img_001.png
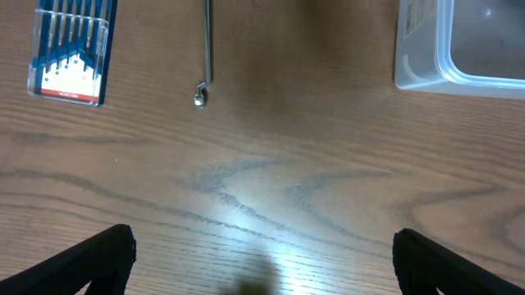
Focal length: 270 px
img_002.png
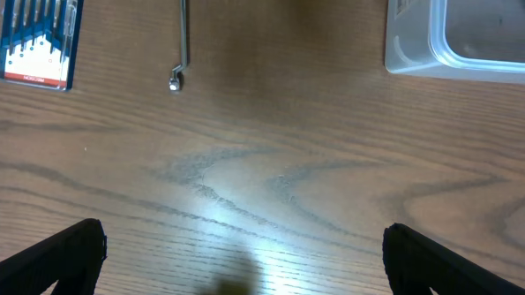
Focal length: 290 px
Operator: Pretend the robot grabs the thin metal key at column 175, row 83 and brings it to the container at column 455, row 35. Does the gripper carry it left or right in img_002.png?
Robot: Right.
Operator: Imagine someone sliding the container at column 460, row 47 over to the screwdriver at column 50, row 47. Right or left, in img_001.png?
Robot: Left.
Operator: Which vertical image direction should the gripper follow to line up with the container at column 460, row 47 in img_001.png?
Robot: Up.
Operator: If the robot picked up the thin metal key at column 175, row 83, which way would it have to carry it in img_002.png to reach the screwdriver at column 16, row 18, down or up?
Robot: Up.
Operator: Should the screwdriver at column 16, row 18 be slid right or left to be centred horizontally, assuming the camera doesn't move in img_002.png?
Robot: Right.
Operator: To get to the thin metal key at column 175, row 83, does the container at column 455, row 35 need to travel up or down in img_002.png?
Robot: Down.
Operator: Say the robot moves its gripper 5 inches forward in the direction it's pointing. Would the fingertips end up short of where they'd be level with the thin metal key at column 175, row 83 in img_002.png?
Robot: Yes.
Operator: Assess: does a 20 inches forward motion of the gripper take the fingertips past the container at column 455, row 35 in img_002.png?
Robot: Yes.
